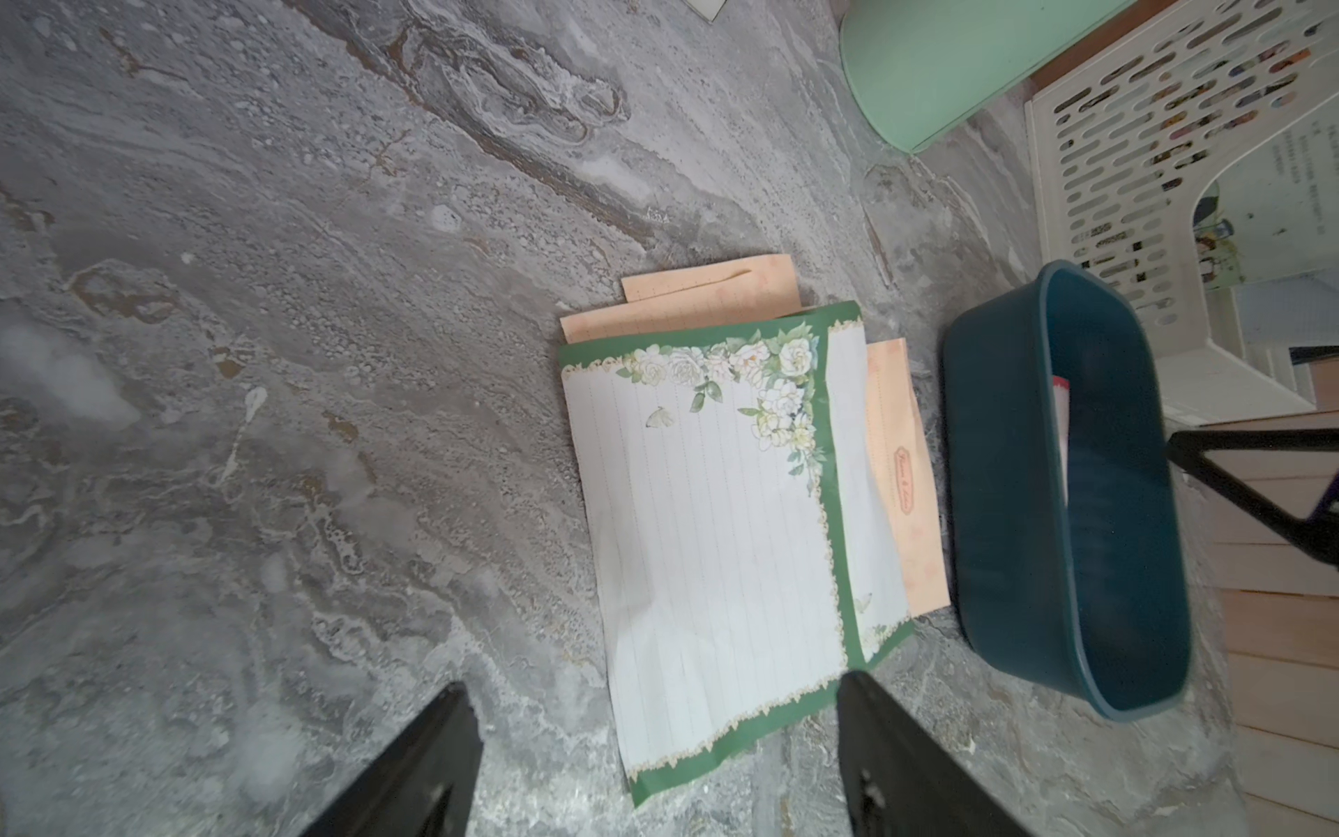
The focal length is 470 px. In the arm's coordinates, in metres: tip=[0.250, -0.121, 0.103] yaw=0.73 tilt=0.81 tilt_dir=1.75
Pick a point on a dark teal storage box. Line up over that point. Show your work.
Dark teal storage box: at (1099, 588)
Spot straight below the gripper: (539, 618)
Offset right in the picture ≈ 0.390 m
Offset up in the picture ≈ -0.011 m (as if seen from straight overhead; perspective puts the point's pixel above the landing spot)
Picture right, in the arm's axes = (cos(yaw), sin(yaw)) = (cos(0.73), sin(0.73)) = (0.745, 0.667)
Picture up, in the arm's axes = (-sin(yaw), cos(yaw)) = (-0.667, 0.745)
Move = offset right × picture right + offset up × picture up = 0.390 × (0.745, 0.667) + (-0.011) × (-0.667, 0.745) = (0.298, 0.252) m
New position = tip + move = (0.250, -0.121) + (0.298, 0.252) = (0.548, 0.131) m
Length of the move = √(0.298² + 0.252²) = 0.390 m
Already lined up (within 0.02 m)? 0.390 ≥ 0.02, so no
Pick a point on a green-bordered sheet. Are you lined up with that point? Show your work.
Green-bordered sheet: at (741, 536)
Spot straight below the gripper: (539, 618)
Offset right in the picture ≈ 0.082 m
Offset up in the picture ≈ 0.027 m
Picture right, in the arm's axes = (cos(yaw), sin(yaw)) = (cos(0.73), sin(0.73)) = (0.745, 0.667)
Picture up, in the arm's axes = (-sin(yaw), cos(yaw)) = (-0.667, 0.745)
Move = offset right × picture right + offset up × picture up = 0.082 × (0.745, 0.667) + 0.027 × (-0.667, 0.745) = (0.043, 0.075) m
New position = tip + move = (0.250, -0.121) + (0.043, 0.075) = (0.293, -0.046) m
Length of the move = √(0.043² + 0.075²) = 0.086 m
Lined up (within 0.02 m)? 0.086 ≥ 0.02, so no
